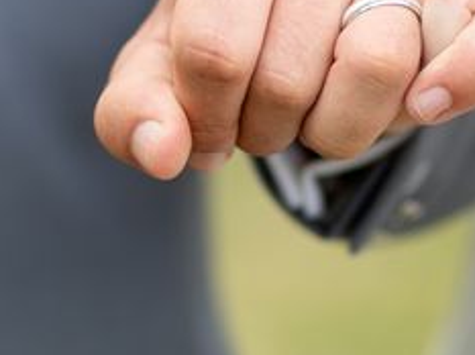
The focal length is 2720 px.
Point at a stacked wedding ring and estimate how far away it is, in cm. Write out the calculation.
Position in the image: (380, 5)
Edges: (345, 11), (416, 1)
Size in the image = sqrt((416 - 345)^2 + (11 - 1)^2) = 72 px
Physical size: about 2.2 cm
Depth = focal length * physical size / size in the image = 2720 * 2.2 / 72 = 83.1 cm
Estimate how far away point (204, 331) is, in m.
1.14
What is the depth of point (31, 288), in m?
1.07
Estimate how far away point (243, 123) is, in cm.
85.2
